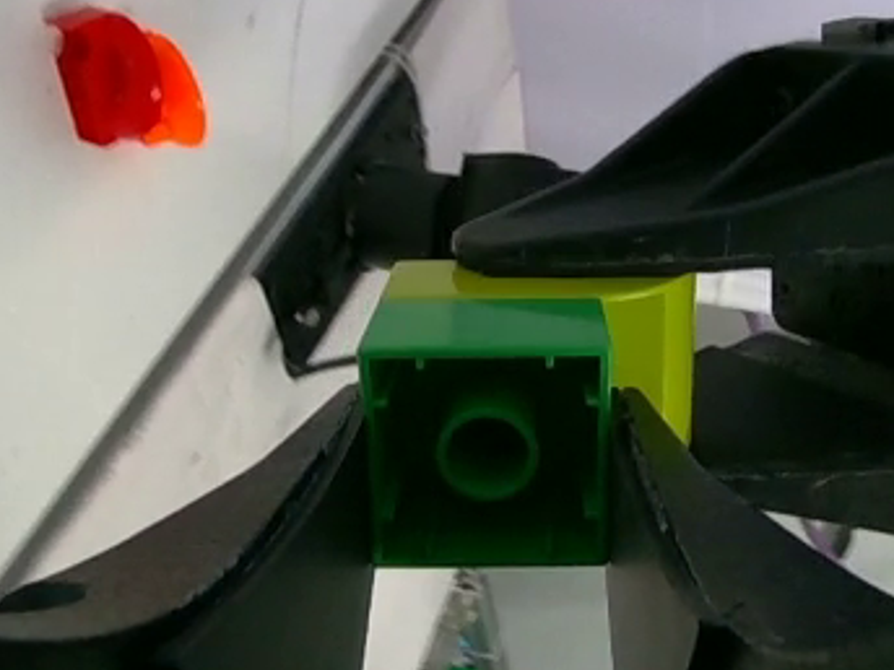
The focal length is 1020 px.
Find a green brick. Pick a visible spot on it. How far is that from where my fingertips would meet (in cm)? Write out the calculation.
Where the fingertips would meet: at (491, 400), depth ≈ 14.9 cm
Green brick: at (487, 390), depth ≈ 12.9 cm
Ahead = object depth − fingertip depth = 12.9 − 14.9 = -2.0 cm
Right of the fingertips ≈ 0.0 cm
Down from the fingertips ≈ -0.3 cm
Total distance = √(ahead² + right² + down²) = √((-2.0)² + 0.0² + (-0.3)²) = 2.0 cm
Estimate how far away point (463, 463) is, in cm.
12.9
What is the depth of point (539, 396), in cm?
13.0
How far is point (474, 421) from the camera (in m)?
0.135
